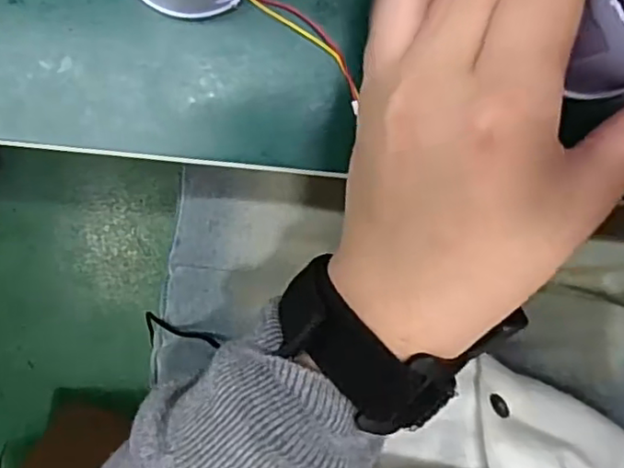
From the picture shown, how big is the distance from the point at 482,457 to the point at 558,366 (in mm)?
109

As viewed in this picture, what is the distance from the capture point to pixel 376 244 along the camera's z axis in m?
0.192

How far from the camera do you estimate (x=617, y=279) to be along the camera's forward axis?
0.455 m

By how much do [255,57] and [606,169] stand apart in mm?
109

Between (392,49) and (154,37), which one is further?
(154,37)

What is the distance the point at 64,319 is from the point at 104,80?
81.4 cm

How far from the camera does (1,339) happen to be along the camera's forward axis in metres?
0.903

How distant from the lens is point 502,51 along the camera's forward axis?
0.532 feet

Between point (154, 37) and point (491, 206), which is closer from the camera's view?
point (491, 206)

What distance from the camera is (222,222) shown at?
0.406m

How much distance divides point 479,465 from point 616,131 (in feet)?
0.693

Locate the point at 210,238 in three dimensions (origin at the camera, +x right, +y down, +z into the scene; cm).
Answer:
(-7.2, 0.3, 41.0)

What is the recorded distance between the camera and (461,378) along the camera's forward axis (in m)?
0.371

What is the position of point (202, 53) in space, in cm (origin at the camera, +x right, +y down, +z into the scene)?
(-4.0, -6.4, 20.8)

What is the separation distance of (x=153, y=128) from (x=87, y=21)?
0.044m

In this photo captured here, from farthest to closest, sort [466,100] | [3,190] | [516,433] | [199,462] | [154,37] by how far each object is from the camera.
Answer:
[3,190]
[516,433]
[199,462]
[154,37]
[466,100]

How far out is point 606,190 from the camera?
0.189 m

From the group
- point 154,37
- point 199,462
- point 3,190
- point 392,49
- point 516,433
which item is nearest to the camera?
point 392,49

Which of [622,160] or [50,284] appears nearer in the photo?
[622,160]

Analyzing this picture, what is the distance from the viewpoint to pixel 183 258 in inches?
16.94

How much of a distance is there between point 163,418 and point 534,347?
0.889 feet

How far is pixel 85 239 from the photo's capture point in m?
0.914

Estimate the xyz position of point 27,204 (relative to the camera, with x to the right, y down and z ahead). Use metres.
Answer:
(-0.452, -0.047, 0.881)
